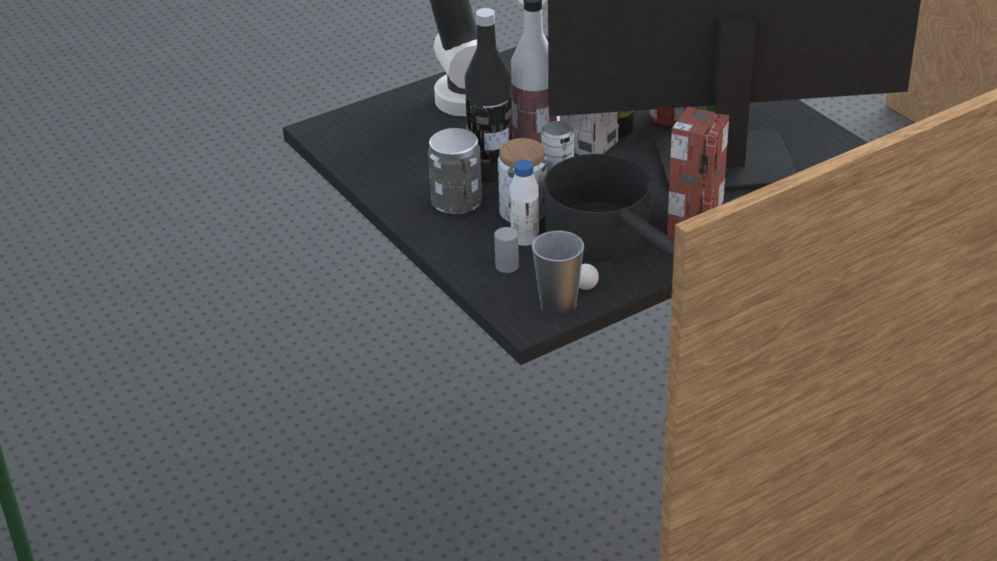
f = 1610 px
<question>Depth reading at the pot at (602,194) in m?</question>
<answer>About 2.64 m</answer>
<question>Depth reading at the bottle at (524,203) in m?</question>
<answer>About 2.52 m</answer>
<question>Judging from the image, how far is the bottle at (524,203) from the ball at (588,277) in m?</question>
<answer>About 0.17 m</answer>
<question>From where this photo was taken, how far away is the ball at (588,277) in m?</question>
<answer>About 2.45 m</answer>
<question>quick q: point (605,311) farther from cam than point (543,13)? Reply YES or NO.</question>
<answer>NO</answer>
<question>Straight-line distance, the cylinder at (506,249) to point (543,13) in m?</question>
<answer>About 2.30 m</answer>
